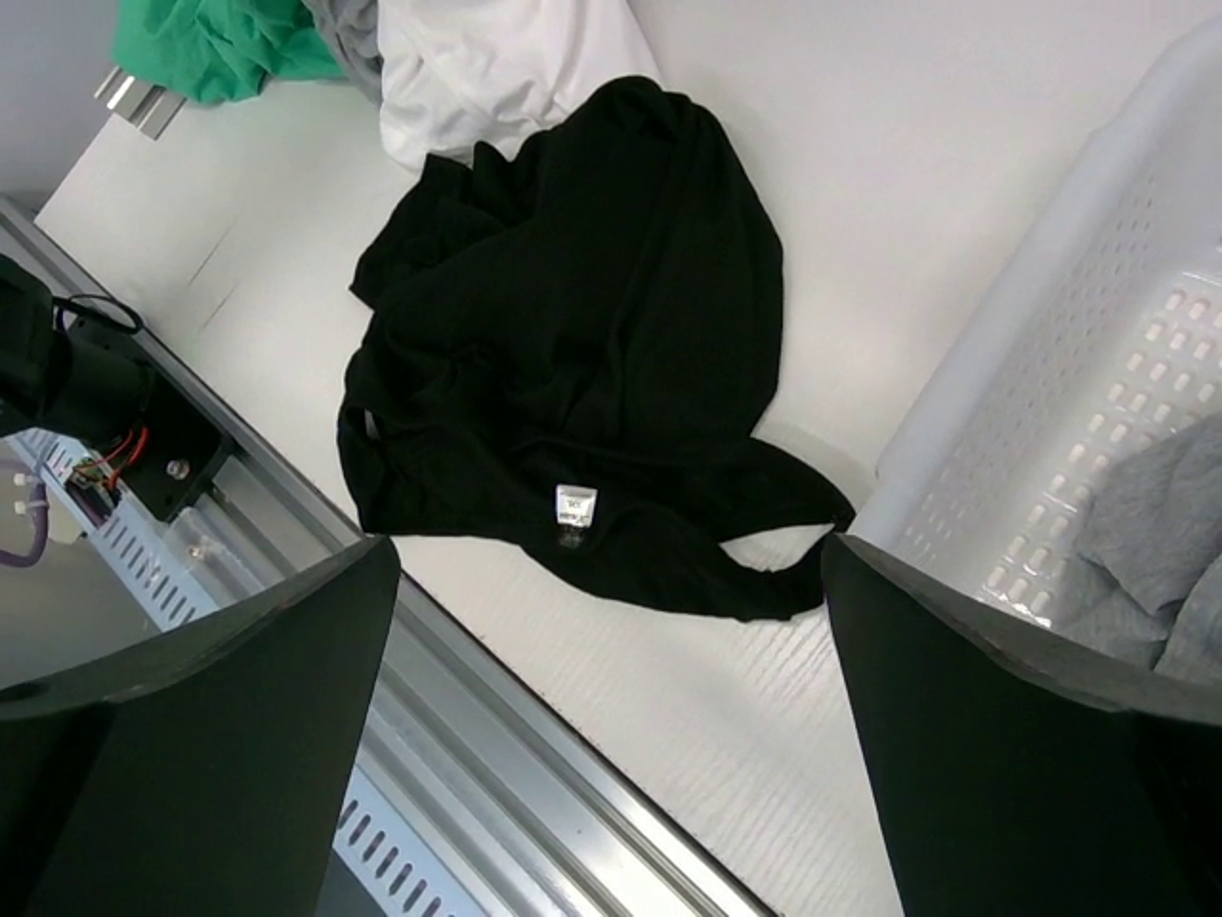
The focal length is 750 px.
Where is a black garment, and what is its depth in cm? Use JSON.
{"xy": [575, 297], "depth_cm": 36.8}
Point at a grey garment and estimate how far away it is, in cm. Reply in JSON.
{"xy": [354, 37], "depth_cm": 47.2}
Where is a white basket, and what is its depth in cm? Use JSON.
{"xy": [1089, 354], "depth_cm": 30.9}
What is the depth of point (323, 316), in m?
0.49
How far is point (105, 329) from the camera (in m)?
0.54
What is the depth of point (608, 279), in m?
0.37
